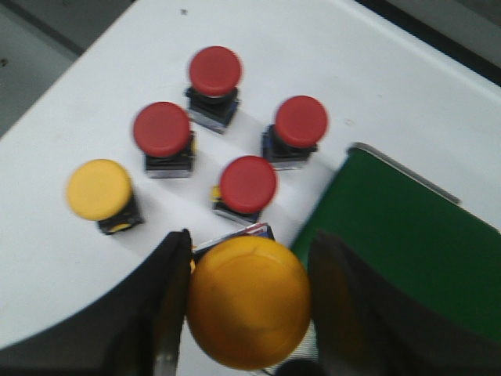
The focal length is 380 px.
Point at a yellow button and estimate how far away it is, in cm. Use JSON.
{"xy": [249, 301], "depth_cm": 11.0}
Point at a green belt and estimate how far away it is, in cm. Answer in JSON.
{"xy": [406, 235], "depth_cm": 24.9}
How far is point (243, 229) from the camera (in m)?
0.306
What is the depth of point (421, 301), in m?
0.238
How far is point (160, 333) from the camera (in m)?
0.087
